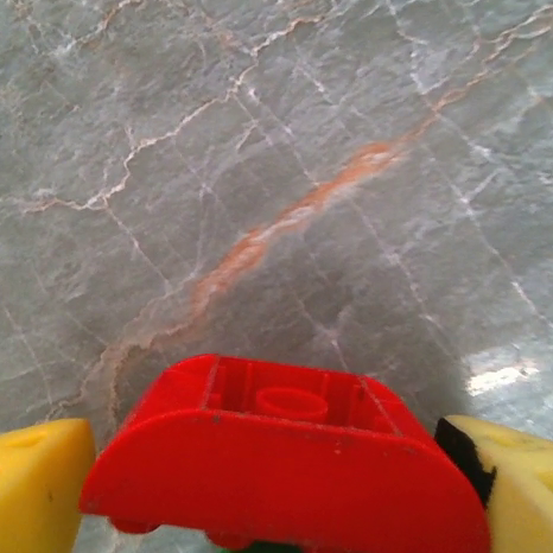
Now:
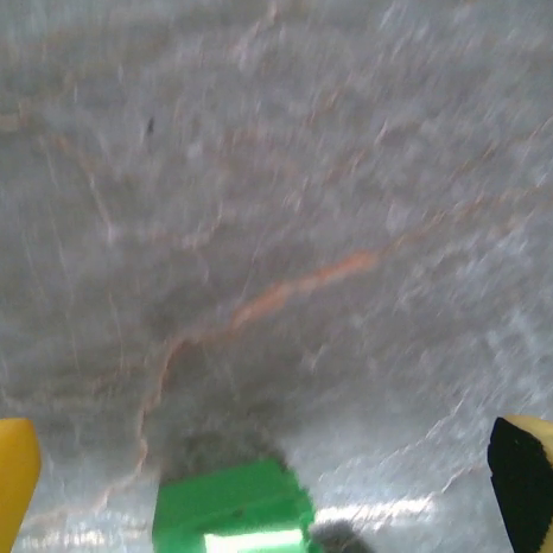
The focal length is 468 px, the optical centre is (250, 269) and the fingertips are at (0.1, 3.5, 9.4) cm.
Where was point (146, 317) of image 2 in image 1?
[66, 328]
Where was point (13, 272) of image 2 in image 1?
out of view
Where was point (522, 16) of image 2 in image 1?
out of view
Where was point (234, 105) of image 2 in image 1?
out of view
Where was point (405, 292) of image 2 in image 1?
[464, 188]
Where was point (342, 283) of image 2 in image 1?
[354, 200]
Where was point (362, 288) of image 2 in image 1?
[390, 201]
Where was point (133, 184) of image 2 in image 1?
out of view
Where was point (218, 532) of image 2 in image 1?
out of view
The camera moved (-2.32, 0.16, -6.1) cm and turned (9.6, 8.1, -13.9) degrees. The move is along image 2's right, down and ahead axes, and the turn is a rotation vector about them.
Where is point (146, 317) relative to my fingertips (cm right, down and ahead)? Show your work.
In image 1: (66, 328)
Lens distortion: small
Corrected for the turn = (66, 328) rotated by (-9.6, -8.1, 13.9) degrees = (-42, 357)
Shift in x = -42 - 146 = -188 px
Pixels from centre = -42 - 250 = -292 px
Depth = (focal length × move right - pixels from centre × move ahead) / shift = (468 × (-2.32) - (-292) × (-6.1)) / (-188) = (-1085.76 - 1781.2) / (-188) = -2866.96 / (-188) = 15.2 cm
Right of the camera = (x - centre x) × depth / focal length = (146 - 250) × 15.2 / 468 = -3.4 cm
Down from the camera = (y - centre y) × depth / focal length = (317 - 269) × 15.2 / 468 = 1.6 cm
From the fingertips = (right, down, depth) - fingertips = (-3.4, 1.6, 15.2) - (0.1, 3.5, 9.4) = (-3.5, -1.9, 5.8) cm
Between the fingers? no
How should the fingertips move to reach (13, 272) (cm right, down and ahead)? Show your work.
In image 1: out of view, so can't triangulate
Depth by eye ≈ 14.8 cm
Right of the camera = (x - centre x) × depth / focal length = (13 - 250) × 14.8 / 468 = -7.5 cm
Down from the camera = (y - centre y) × depth / focal length = (272 - 269) × 14.8 / 468 = 0.1 cm
From the fingertips = (right, down, depth) - fingertips = (-7.5, 0.1, 14.8) - (0.1, 3.5, 9.4) = (-7.6, -3.4, 5.4) cm
Between the fingers? no
